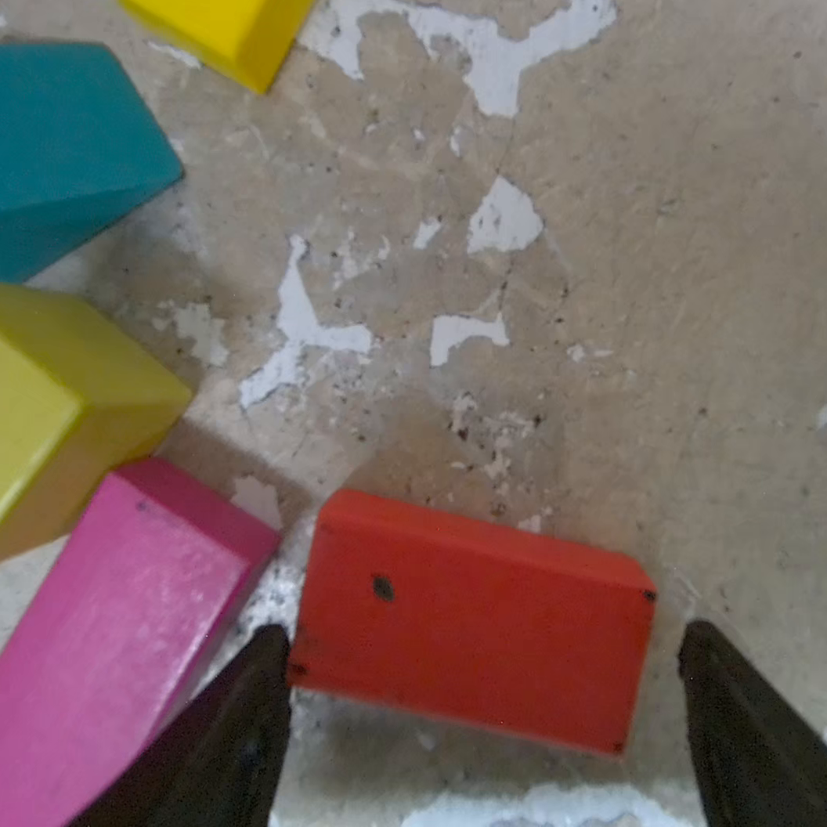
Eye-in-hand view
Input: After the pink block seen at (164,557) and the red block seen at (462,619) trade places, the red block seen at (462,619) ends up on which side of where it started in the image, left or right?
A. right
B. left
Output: B
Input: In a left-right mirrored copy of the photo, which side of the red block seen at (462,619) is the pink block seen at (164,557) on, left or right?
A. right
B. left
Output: A
